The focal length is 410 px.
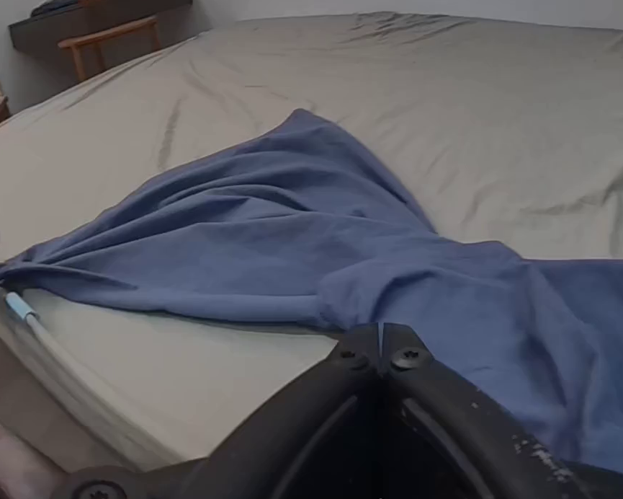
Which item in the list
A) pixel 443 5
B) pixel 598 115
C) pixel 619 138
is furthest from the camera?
pixel 443 5

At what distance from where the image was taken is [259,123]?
0.65 metres

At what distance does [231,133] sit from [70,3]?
148.1 centimetres

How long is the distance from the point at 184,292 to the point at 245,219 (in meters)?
0.10

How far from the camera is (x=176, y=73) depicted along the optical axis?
99.9 centimetres

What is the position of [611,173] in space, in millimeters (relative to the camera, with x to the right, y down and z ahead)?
(360, -76, 397)

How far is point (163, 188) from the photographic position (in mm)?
494

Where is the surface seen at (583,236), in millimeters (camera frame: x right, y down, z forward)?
(258, -1, 336)

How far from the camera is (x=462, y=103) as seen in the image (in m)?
0.61

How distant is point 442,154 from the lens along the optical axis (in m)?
0.49

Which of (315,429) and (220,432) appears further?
(220,432)

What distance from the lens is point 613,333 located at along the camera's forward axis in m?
0.24

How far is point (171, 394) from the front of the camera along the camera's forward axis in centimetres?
29.1

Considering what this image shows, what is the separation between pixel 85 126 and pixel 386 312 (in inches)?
30.96

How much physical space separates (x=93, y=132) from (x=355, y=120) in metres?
0.53

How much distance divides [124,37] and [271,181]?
5.153ft

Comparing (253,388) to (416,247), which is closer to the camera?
(253,388)

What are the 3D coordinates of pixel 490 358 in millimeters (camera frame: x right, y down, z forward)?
(113, 76, 249)

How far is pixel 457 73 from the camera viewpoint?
731 mm

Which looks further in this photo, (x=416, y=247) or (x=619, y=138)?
(x=619, y=138)

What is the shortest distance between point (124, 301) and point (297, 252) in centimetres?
16.9

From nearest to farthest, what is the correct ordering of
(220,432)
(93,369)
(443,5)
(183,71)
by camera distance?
1. (220,432)
2. (93,369)
3. (183,71)
4. (443,5)

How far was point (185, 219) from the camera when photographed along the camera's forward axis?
0.45m
